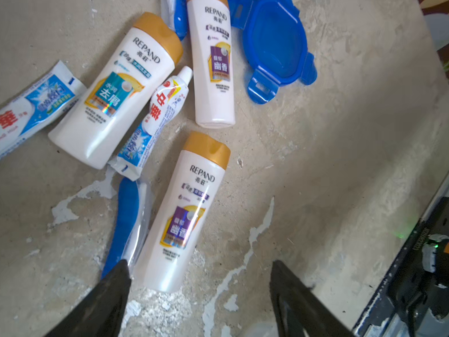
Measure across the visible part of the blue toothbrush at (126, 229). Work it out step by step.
Physical size ≈ 2.5 cm
Edge pixels: (114, 227), (147, 233)
Apparent size = √((147 - 114)² + (233 - 227)²) = 34 px
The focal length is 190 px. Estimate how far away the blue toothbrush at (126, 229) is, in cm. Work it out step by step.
Distance = focal length × physical size / apparent size = 190 × 2.5 / 34 = 14.0 cm
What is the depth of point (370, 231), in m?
0.259
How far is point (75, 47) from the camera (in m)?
0.152
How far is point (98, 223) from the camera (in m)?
0.152
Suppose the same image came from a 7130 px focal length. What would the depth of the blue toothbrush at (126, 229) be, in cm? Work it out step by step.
Distance = focal length × physical size / apparent size = 7130 × 2.5 / 34 = 524.3 cm
